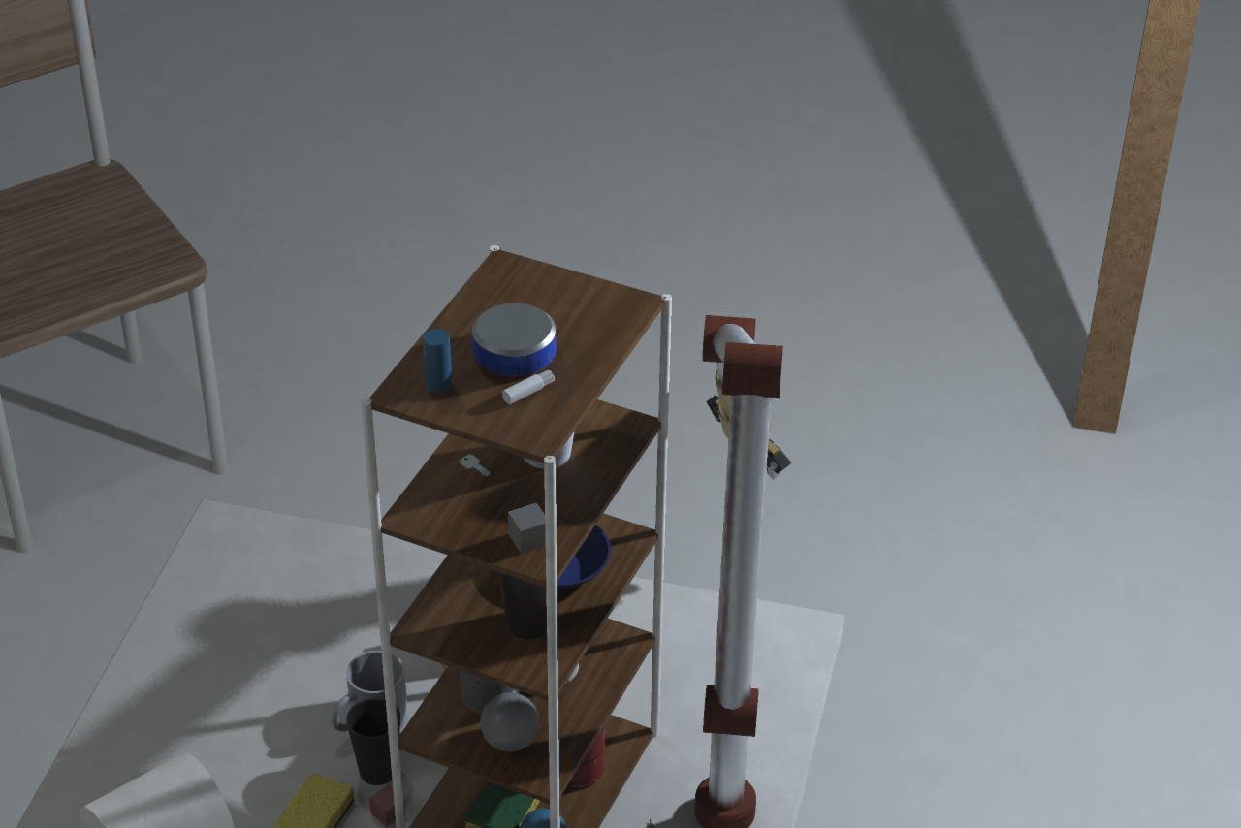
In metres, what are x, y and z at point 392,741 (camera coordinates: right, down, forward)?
(-0.260, 0.372, 2.650)

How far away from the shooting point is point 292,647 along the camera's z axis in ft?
9.899

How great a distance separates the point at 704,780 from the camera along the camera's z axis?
2.813 meters

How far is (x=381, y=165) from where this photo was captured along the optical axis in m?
5.010

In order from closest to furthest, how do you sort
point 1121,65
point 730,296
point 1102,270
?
point 1102,270, point 730,296, point 1121,65

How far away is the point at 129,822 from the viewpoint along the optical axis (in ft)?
7.443

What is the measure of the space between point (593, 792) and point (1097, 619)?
145.0 centimetres

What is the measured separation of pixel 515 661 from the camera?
2.525 m

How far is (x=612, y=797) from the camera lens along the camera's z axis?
2.821m

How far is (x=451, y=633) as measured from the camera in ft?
8.385

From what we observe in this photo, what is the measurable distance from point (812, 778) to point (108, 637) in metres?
1.213

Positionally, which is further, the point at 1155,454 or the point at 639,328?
the point at 1155,454

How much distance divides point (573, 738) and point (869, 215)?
2423mm

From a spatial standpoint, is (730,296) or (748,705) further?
(730,296)

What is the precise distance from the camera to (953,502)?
421.5 centimetres

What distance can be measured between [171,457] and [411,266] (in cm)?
71.3

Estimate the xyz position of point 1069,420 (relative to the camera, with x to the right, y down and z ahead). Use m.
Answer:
(0.848, 0.012, 4.392)
